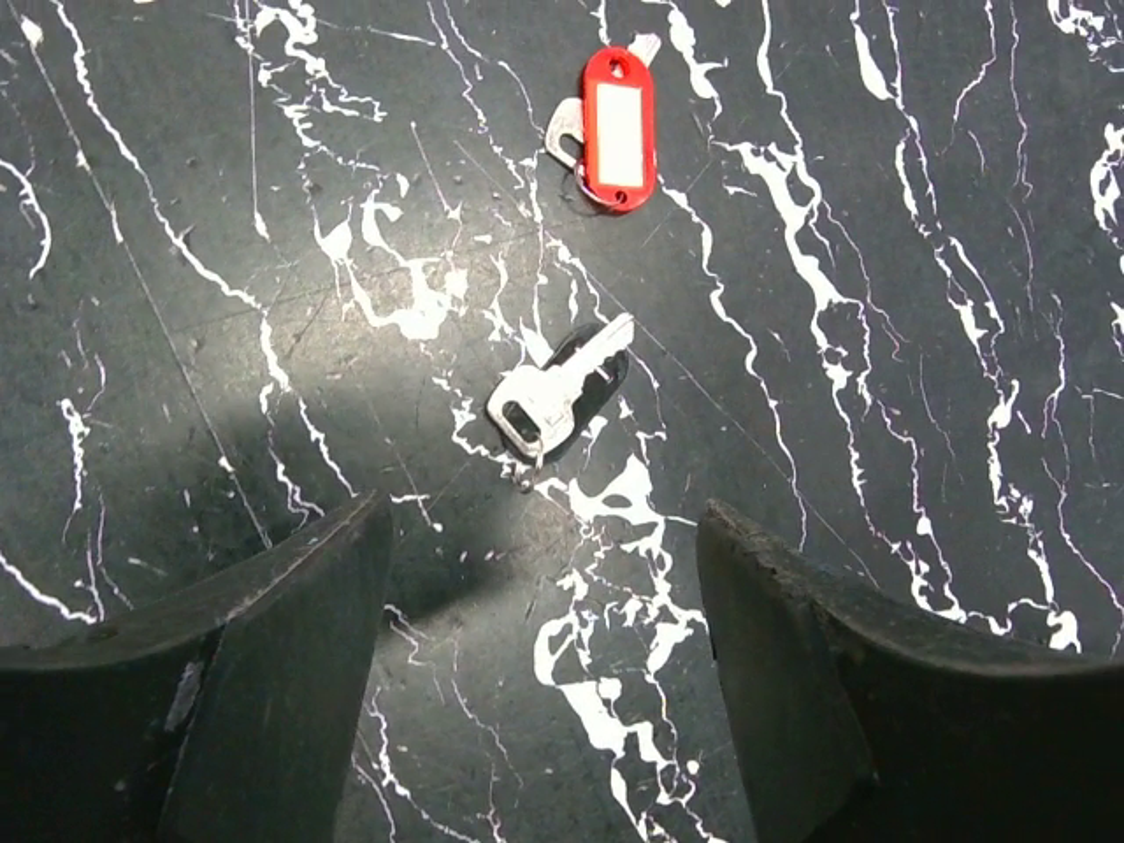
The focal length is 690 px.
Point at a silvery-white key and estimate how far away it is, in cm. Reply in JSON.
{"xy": [545, 394], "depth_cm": 20.2}
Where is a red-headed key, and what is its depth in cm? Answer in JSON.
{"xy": [619, 92], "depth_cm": 20.5}
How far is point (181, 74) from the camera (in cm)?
17.2
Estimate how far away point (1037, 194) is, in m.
0.267
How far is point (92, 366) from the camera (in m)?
0.168
